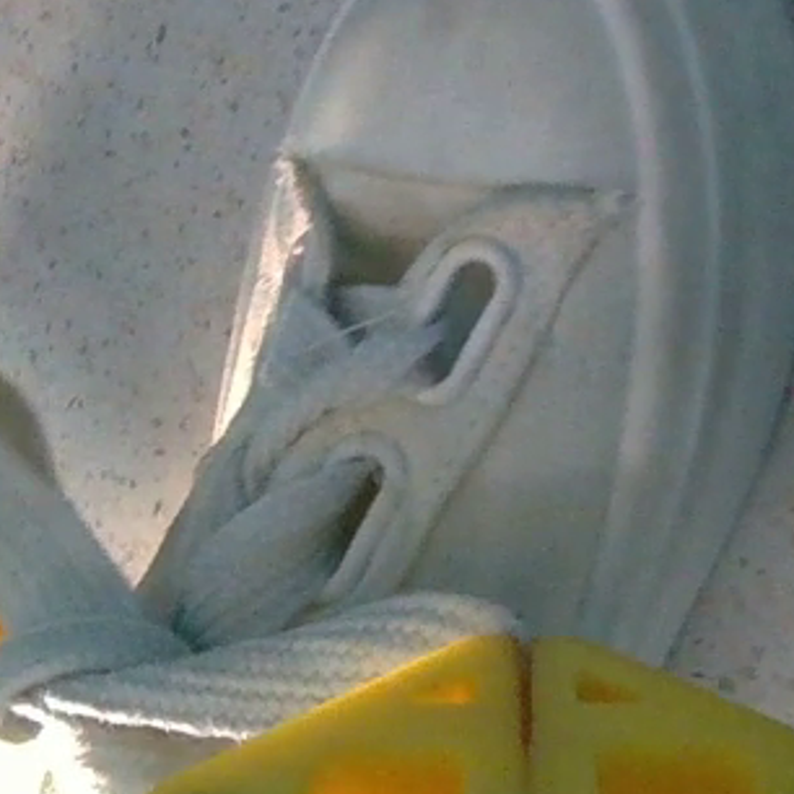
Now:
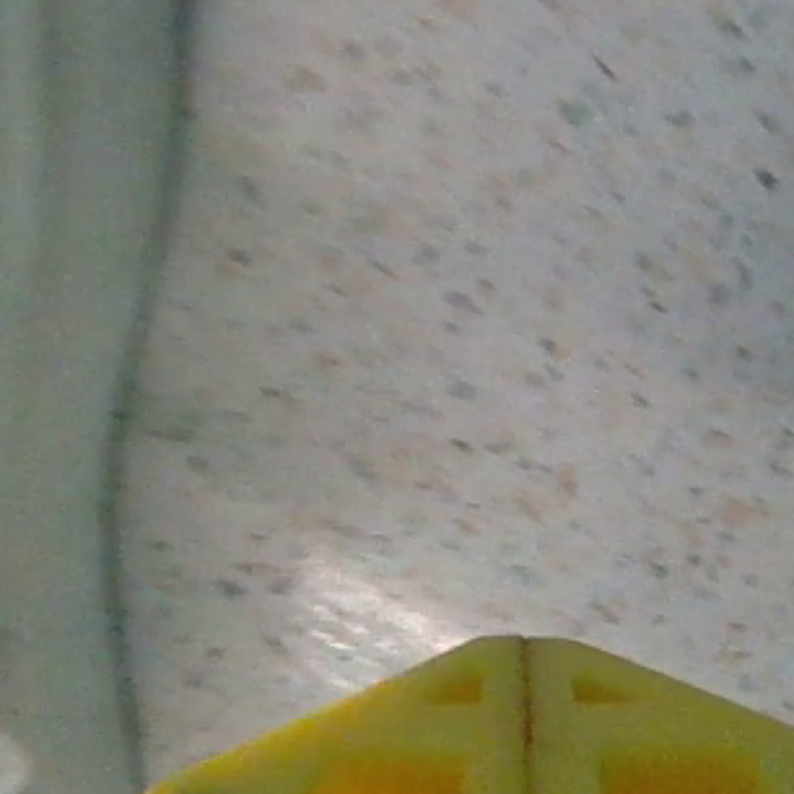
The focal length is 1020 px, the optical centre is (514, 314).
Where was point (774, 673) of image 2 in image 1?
out of view
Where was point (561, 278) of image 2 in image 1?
out of view
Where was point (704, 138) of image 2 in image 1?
out of view
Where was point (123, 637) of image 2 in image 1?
out of view
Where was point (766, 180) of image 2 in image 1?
out of view
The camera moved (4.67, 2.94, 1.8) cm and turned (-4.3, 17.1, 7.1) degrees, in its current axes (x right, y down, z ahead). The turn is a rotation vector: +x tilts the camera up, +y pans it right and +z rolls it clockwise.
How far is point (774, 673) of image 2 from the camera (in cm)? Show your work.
In image 1: out of view, so can't triangulate
Depth by eye ≈ 14.0 cm
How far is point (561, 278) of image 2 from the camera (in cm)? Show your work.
In image 1: out of view, so can't triangulate
Depth by eye ≈ 14.4 cm
